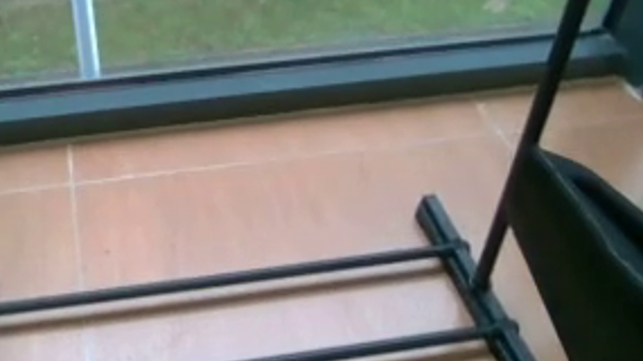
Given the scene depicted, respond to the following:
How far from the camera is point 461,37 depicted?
1.54 m

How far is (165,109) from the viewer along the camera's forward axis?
133.4 cm

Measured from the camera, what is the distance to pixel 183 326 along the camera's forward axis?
1028mm

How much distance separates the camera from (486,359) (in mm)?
1051

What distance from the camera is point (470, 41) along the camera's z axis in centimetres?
154.8
